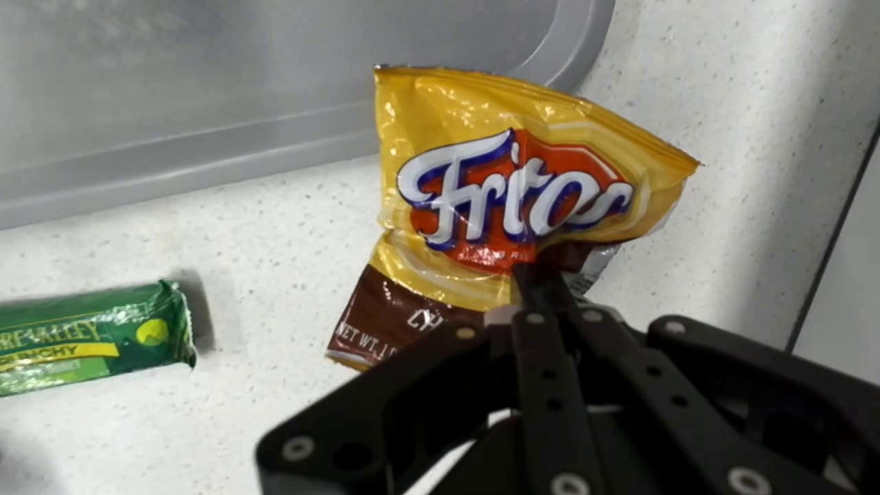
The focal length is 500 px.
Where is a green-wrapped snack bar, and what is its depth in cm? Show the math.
Position in the image: (89, 337)
Opposite edges: (86, 292), (99, 378)
Size in pixels = sqrt((99 - 86)^2 + (378 - 292)^2) = 87 px
Actual size: about 4.2 cm
Distance = focal length * actual size / size in pixels = 500 * 4.2 / 87 = 24.1 cm
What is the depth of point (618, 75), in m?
0.257
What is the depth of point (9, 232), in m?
0.225
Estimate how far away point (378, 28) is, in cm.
21.9
